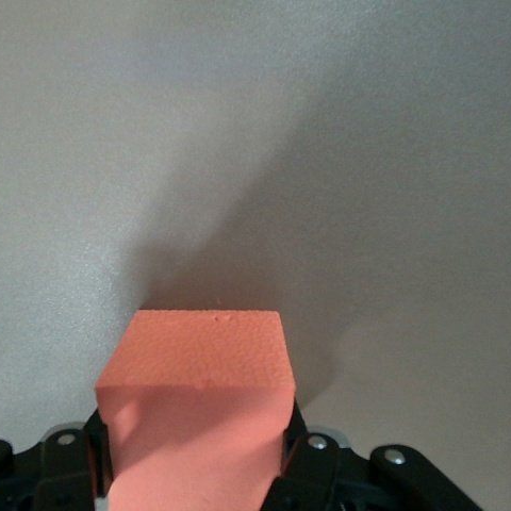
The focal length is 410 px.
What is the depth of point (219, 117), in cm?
15.6
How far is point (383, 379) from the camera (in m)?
0.184
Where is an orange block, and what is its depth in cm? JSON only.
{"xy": [195, 388], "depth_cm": 11.9}
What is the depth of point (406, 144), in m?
0.157
